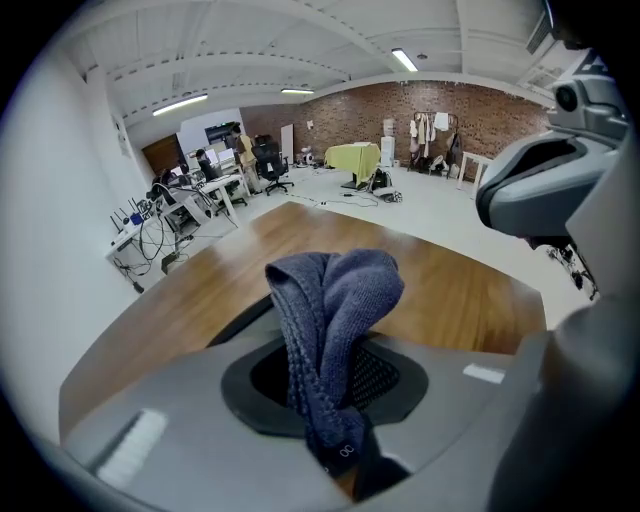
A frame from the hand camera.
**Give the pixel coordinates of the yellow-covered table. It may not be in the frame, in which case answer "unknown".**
<354, 159>

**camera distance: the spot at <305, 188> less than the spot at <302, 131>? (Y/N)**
Y

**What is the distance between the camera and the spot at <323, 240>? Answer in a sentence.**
That's 0.28 m.

